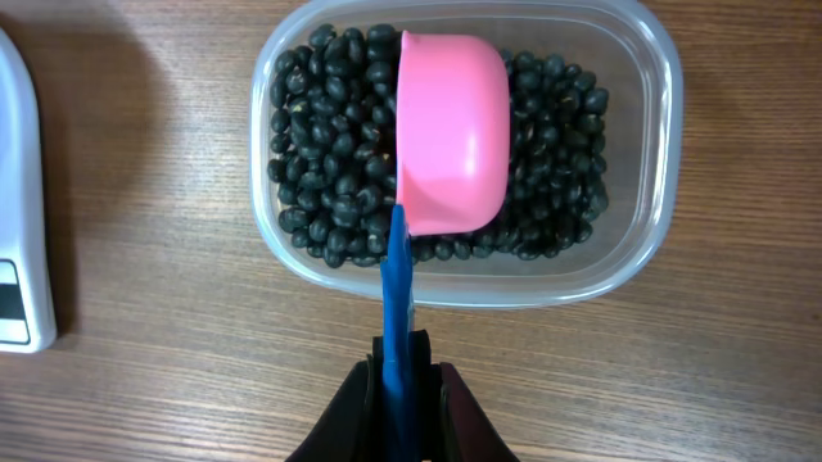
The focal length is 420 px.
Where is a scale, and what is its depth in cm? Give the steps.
Pixel: (27, 309)
Edges: (28, 75), (28, 352)
Size in pixels = 352 − 75 = 277 px
Physical size ≈ 16.9 cm
Depth = focal length × physical size ÷ size in pixels = 420 × 16.9 ÷ 277 = 25.6 cm
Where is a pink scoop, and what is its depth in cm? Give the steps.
Pixel: (452, 90)
Edges: (397, 134), (509, 134)
Size in pixels = 509 − 397 = 112 px
Physical size ≈ 3.6 cm
Depth = focal length × physical size ÷ size in pixels = 420 × 3.6 ÷ 112 = 13.5 cm
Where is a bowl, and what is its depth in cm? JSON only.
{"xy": [609, 37], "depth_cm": 15.3}
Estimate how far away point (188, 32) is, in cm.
24.2
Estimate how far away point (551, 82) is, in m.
0.18
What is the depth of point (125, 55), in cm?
24.9
